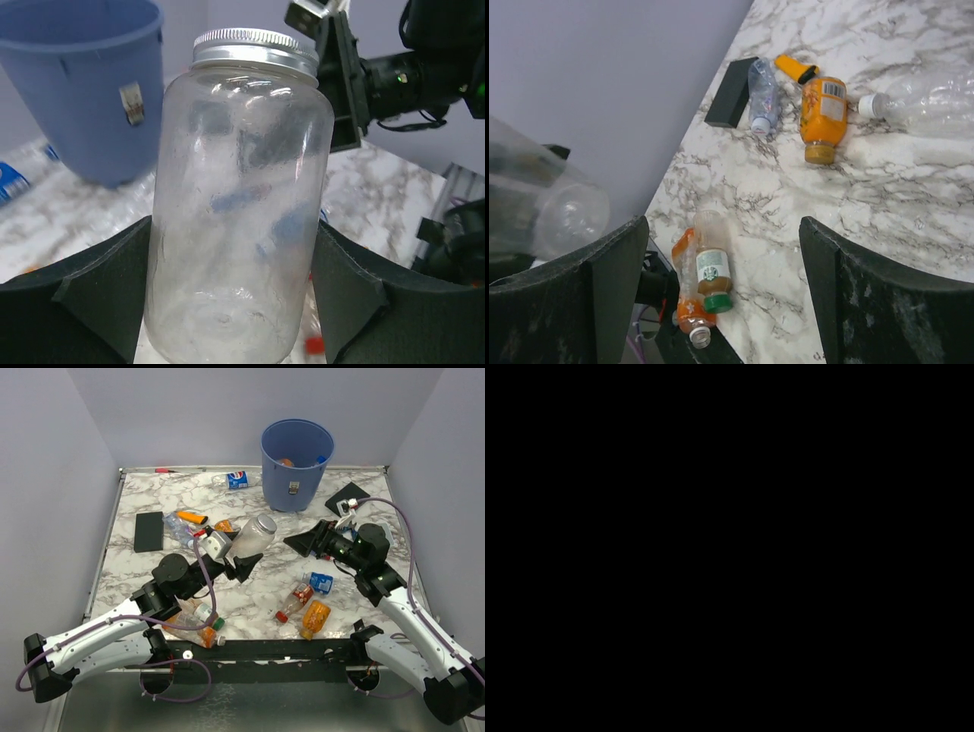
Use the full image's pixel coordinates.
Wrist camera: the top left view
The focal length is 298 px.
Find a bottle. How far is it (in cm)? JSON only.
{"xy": [238, 205], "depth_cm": 10.5}
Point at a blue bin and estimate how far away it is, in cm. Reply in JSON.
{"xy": [83, 84], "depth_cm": 38.9}
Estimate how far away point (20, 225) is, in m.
0.490
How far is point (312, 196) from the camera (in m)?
0.113
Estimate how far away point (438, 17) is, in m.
0.225
